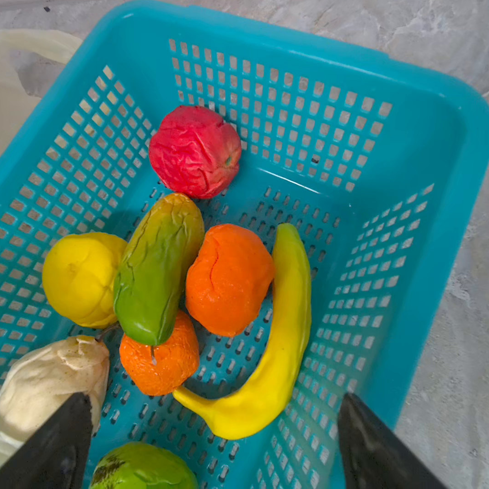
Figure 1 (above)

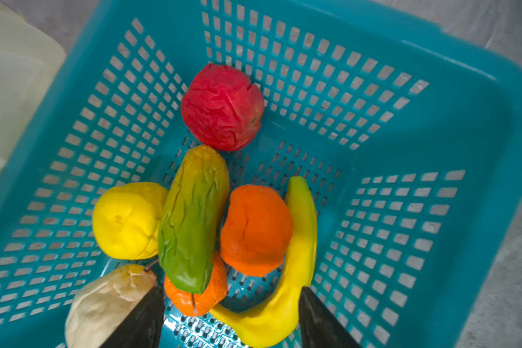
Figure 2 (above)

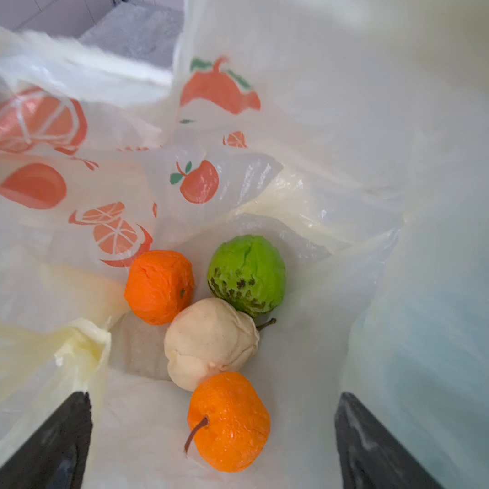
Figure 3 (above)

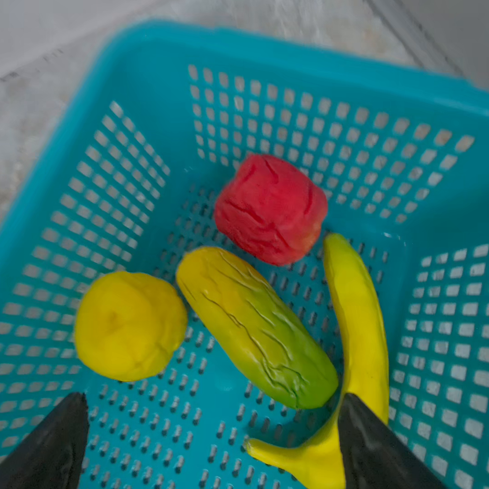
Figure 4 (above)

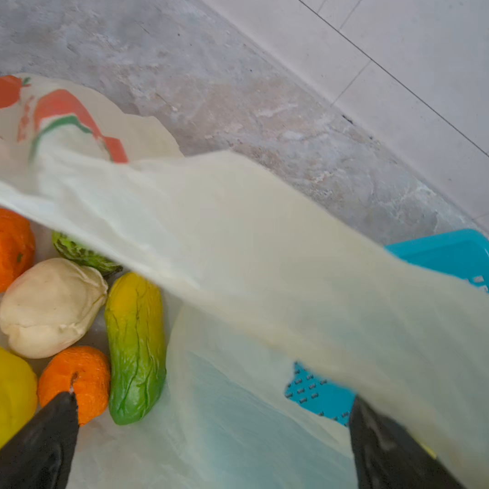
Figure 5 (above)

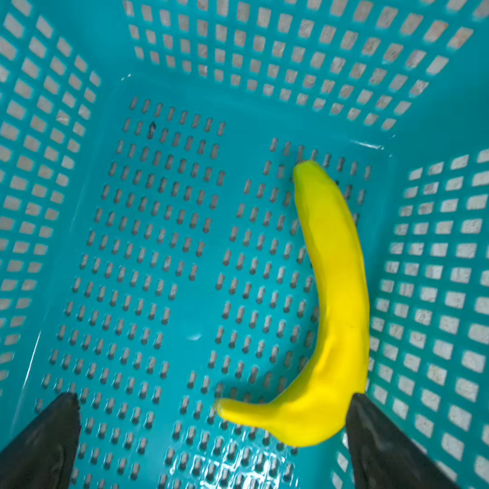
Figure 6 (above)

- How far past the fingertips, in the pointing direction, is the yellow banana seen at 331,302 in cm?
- The along-axis distance from the fingertips to the yellow banana seen at 331,302 works out to 7 centimetres.
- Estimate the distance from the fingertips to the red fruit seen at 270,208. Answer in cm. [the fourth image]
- The gap from the gripper tips to the red fruit seen at 270,208 is around 12 centimetres.
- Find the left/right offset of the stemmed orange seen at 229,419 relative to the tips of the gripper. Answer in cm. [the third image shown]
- Laterally, the stemmed orange seen at 229,419 lies away from the gripper tips by 1 centimetre to the right.
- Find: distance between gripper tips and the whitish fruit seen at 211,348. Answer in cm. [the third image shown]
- Distance from the claw tips to the whitish fruit seen at 211,348 is estimated at 15 centimetres.
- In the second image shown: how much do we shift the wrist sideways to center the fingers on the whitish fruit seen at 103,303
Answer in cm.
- With respect to the gripper tips, the lateral displacement of the whitish fruit seen at 103,303 is 10 centimetres to the left.
